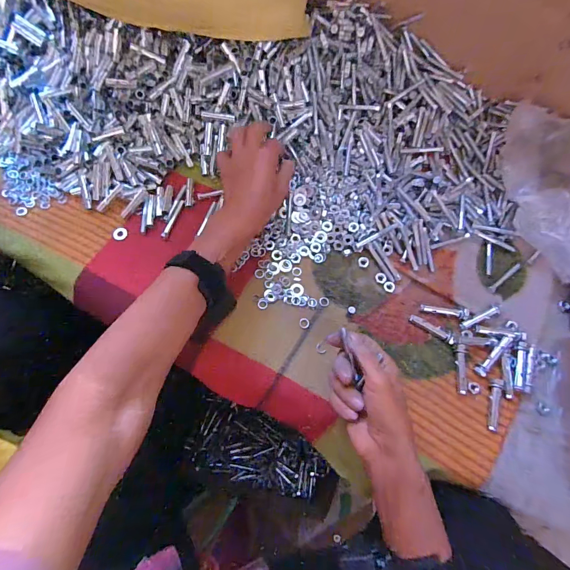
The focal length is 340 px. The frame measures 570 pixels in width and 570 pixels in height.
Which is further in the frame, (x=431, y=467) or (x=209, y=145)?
(x=209, y=145)

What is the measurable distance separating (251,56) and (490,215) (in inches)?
14.43

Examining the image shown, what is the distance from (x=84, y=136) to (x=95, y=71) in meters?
0.09

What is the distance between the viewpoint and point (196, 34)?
43.4cm

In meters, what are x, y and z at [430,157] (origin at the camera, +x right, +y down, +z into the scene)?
(0.197, -0.173, 0.464)

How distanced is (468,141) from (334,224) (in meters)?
0.24

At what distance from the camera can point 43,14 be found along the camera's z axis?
0.44m

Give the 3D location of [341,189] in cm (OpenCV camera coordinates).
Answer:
(7.3, -12.3, 44.4)

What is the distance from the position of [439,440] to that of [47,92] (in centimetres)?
63.4

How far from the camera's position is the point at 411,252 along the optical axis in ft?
1.42

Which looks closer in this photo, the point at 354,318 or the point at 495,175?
the point at 354,318

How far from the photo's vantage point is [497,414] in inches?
15.17

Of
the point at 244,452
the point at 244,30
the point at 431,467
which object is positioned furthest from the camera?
the point at 244,452

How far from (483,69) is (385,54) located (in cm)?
14.0

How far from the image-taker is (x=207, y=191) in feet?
1.45

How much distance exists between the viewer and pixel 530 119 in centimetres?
47.2

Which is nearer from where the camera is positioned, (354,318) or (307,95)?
(354,318)

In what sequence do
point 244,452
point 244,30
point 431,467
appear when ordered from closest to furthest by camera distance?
point 431,467, point 244,30, point 244,452

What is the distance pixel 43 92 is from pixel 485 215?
1.943ft

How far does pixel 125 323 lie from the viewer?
0.28 metres

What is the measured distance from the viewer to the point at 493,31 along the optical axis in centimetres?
44.6

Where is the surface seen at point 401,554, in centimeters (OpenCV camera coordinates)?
(9.7, 22.3, 28.4)

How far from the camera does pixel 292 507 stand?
0.61m
